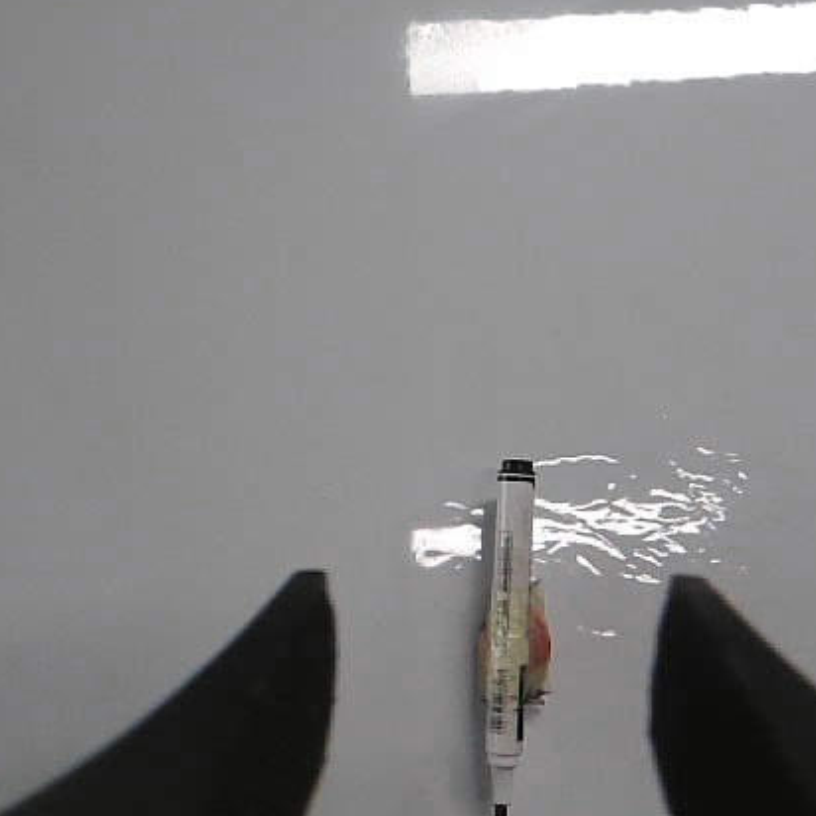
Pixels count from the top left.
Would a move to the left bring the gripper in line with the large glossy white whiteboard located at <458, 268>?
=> yes
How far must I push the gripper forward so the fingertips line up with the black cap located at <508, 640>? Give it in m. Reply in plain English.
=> Close to 0.185 m.
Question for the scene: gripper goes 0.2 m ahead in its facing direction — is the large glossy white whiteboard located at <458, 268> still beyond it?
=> yes
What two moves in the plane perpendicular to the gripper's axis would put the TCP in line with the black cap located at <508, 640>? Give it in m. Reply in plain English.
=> The sideways and vertical offset from the gripper's axis to the black cap located at <508, 640> is 0.006 m to the right and 0.135 m down.
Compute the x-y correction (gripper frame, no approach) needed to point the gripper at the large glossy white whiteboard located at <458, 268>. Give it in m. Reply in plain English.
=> You'd move 0.013 m to the left and 0.039 m down.
